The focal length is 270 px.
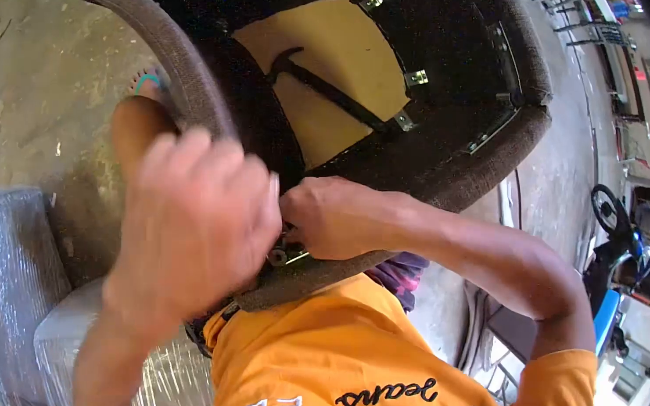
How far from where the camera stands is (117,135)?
0.985ft

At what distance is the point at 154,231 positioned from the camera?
11.6cm

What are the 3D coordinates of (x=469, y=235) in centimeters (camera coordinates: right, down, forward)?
(12.1, 2.5, 20.2)

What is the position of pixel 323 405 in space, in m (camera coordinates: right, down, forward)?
(0.006, 0.167, 0.178)

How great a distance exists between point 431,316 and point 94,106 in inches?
66.01

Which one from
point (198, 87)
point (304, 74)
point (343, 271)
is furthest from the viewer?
point (304, 74)

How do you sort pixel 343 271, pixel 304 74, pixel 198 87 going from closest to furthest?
1. pixel 198 87
2. pixel 343 271
3. pixel 304 74

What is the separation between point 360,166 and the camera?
0.605m

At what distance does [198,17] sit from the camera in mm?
491

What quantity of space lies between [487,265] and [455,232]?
41 mm

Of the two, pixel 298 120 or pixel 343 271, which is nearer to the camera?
pixel 343 271

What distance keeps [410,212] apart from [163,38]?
286 millimetres

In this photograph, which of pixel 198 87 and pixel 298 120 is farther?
pixel 298 120

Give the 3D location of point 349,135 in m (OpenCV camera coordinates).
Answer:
(0.055, -0.148, 0.578)

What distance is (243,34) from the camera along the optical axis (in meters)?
0.511

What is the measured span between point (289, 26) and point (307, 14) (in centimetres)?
5.2

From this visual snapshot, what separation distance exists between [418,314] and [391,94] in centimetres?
101.8

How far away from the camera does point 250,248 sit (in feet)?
0.491

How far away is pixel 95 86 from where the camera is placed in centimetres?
60.8

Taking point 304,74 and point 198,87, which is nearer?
point 198,87

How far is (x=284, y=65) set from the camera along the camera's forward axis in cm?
53.3

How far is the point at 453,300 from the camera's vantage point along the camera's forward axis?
1.174 meters

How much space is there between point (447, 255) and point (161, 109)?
0.398m
